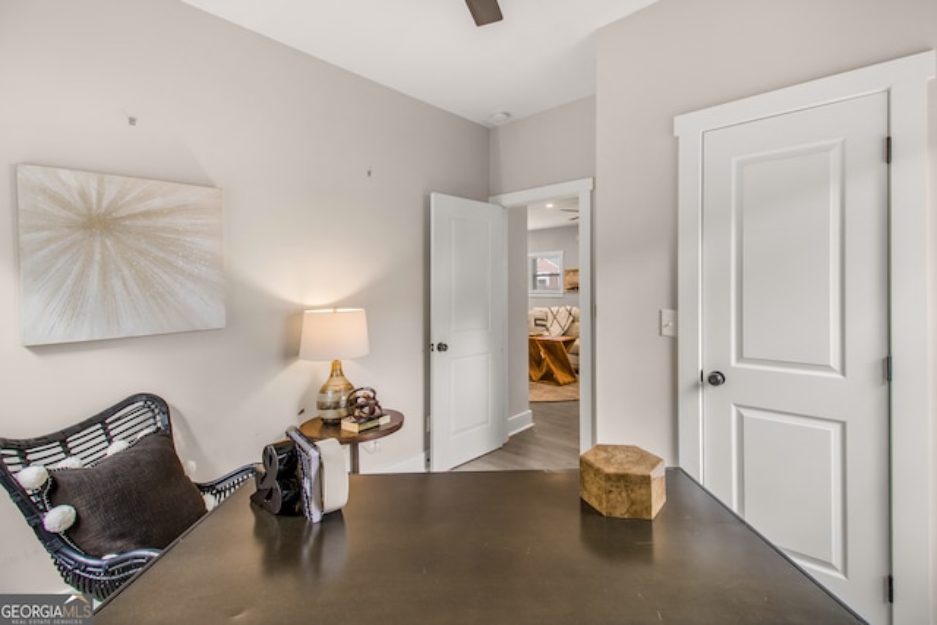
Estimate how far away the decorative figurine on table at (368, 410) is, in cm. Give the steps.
Endpoints: (341, 420), (390, 420)
Actual span ~ 26.5 cm
Apparent span = 390 - 341 = 49 px
Focal length ~ 450 px
Depth = focal length * actual span / apparent span = 450 * 26.5 / 49 = 243.4 cm
